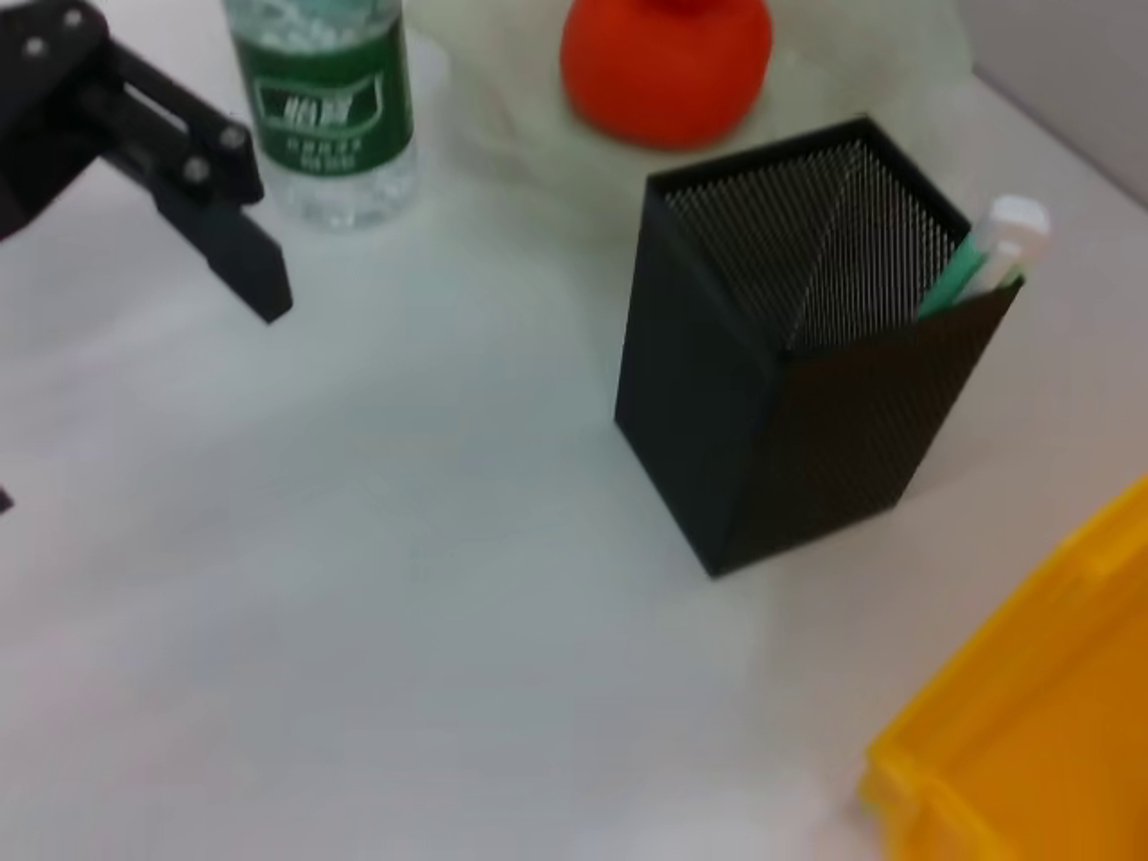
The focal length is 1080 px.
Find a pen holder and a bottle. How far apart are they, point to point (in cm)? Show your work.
Pen holder: pixel (786, 393), depth ≈ 26.1 cm
Bottle: pixel (320, 61), depth ≈ 35.9 cm
Offset across the image ≈ 17.6 cm
Depth offset = 35.9 − 26.1 = 9.8 cm
Straight-line distance = √(offset across the image² + depth offset²) = √(17.6² + 9.8²) = 20.1 cm
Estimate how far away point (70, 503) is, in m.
0.35
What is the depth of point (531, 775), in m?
0.30
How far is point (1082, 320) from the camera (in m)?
0.42
